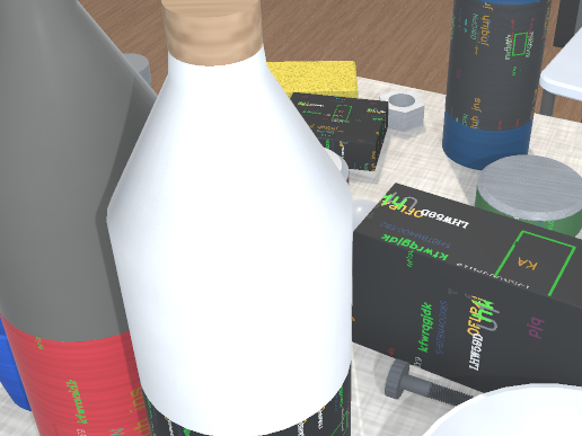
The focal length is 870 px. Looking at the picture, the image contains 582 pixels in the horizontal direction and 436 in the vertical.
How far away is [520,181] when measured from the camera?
25.99 inches

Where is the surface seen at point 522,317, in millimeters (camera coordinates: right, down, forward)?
(132, 56, 488)

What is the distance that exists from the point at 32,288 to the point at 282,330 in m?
0.12

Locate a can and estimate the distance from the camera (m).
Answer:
(535,193), 0.648 m

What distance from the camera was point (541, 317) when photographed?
48.1cm

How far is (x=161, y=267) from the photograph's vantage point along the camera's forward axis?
0.29 metres

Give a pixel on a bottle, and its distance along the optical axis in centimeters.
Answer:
[236, 266], 28.2 centimeters

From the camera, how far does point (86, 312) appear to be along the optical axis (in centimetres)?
36.4

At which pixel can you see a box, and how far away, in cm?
[482, 294], 49.5 cm

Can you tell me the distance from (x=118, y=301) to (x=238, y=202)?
0.363 feet

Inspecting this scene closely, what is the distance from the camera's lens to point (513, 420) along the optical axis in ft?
1.61

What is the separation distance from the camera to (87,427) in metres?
0.41

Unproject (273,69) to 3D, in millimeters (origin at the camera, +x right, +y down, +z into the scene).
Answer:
(-16, -141, 828)

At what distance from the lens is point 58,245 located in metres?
0.34

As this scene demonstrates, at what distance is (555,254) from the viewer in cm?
49.8
